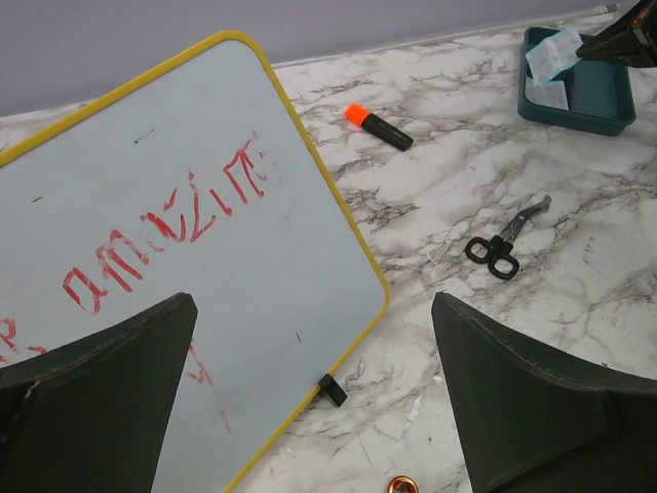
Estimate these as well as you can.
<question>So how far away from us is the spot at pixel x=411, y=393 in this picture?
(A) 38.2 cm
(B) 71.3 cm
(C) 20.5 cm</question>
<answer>A</answer>
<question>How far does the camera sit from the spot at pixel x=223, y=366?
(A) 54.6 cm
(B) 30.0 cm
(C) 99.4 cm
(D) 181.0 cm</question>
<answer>B</answer>
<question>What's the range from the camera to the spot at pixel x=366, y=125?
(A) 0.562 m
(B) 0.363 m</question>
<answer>A</answer>
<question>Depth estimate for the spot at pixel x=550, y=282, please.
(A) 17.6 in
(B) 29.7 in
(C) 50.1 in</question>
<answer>A</answer>
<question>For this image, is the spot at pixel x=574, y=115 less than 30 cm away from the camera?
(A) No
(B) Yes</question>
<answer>A</answer>
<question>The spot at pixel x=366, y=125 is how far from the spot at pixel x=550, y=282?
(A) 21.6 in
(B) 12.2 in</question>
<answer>B</answer>
